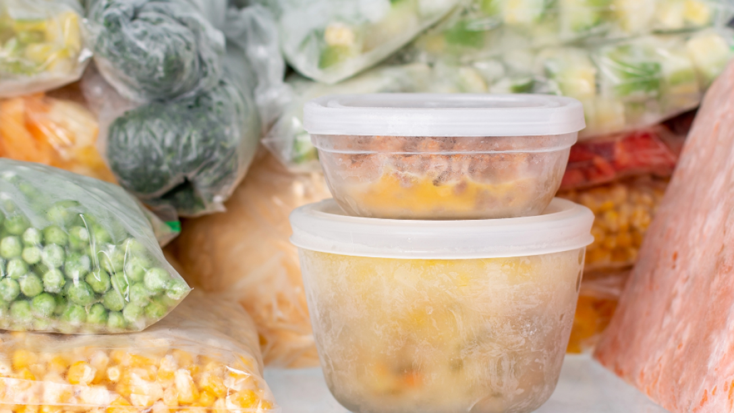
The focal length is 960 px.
the small plastic container at pixel x=442, y=306 width (real) - 4 in
the white plastic lid at pixel x=440, y=233 longest dimension - 4 in
deeper object, the white plastic lid at pixel x=440, y=233 vs the plastic freezer bag at pixel x=258, y=257 - the plastic freezer bag
